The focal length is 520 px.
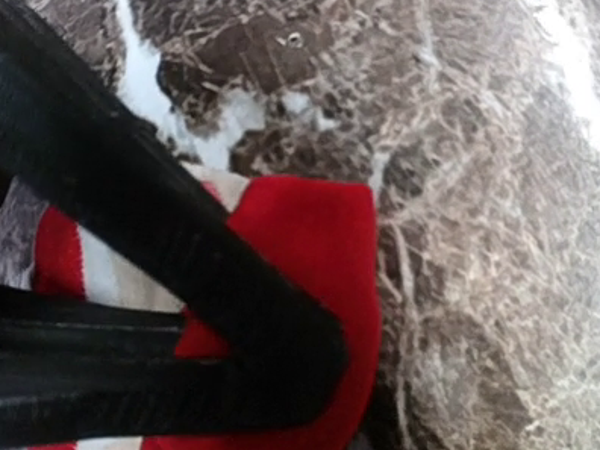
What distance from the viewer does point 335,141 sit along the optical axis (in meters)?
0.098

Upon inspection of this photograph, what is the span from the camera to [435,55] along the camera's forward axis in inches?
3.59

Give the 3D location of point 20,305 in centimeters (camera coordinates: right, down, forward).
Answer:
(-4.8, 1.4, 8.0)

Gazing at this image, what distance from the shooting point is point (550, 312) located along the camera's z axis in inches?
3.36

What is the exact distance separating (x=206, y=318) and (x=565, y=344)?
0.210 ft

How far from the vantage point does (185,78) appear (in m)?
0.108

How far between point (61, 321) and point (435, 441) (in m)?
0.071

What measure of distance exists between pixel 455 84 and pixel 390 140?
0.053 feet

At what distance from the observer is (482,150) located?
0.089 metres

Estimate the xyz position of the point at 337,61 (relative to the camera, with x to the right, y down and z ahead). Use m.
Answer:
(0.008, -0.031, 0.097)

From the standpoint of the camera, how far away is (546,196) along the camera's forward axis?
86mm

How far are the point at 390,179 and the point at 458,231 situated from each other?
0.051ft

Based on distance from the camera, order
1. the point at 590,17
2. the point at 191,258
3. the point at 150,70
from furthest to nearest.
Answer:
the point at 150,70, the point at 590,17, the point at 191,258

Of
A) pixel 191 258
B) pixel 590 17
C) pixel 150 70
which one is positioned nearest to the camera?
pixel 191 258

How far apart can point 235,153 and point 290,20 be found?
30 millimetres

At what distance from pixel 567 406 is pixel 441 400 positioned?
0.024 metres

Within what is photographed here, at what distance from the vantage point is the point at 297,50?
0.327 feet

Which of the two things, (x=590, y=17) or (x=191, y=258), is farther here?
(x=590, y=17)

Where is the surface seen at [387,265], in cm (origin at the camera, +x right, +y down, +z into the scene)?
(1.6, 0.8, 9.5)

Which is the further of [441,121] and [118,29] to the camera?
[118,29]

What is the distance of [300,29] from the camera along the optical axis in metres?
0.099

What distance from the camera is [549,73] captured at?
0.085 m

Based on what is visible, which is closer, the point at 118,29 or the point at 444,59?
the point at 444,59
